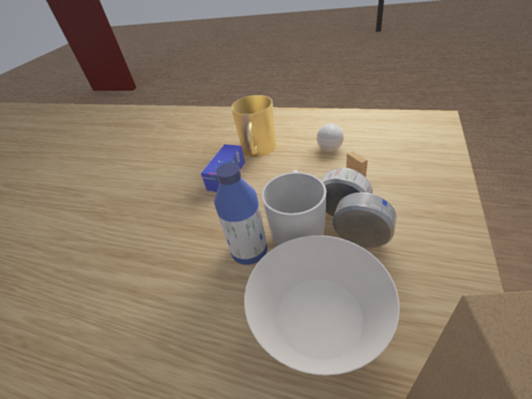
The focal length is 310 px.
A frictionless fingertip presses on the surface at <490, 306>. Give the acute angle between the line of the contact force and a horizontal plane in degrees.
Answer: 90 degrees
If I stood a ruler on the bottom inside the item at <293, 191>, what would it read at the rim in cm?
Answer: 9.2 cm
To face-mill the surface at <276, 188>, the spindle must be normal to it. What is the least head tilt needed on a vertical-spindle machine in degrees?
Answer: 89 degrees
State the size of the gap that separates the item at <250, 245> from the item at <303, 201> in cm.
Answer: 0.7 cm
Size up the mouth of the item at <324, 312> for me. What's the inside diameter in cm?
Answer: 17.0 cm
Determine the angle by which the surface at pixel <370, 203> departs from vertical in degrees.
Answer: 82 degrees
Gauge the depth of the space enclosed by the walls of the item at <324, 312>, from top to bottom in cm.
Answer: 5.4 cm
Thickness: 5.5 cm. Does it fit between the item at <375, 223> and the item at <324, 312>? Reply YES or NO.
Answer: NO
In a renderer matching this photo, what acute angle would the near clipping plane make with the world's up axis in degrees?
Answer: 42 degrees
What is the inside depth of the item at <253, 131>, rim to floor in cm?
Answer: 10.1 cm
